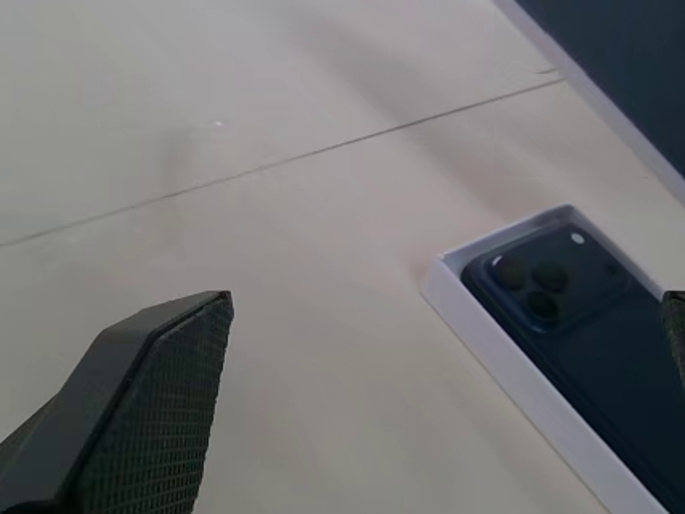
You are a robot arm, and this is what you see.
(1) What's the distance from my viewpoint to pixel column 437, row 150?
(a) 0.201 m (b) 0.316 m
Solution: b
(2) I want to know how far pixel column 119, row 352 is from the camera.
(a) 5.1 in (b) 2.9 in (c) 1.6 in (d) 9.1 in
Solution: b
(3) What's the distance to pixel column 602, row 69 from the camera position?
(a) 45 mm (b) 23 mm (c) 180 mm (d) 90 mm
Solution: c
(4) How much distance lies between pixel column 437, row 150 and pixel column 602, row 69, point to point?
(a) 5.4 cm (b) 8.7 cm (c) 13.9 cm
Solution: c
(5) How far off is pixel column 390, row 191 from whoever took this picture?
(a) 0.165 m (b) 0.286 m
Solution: b
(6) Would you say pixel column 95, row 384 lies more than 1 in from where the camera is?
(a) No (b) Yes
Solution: b
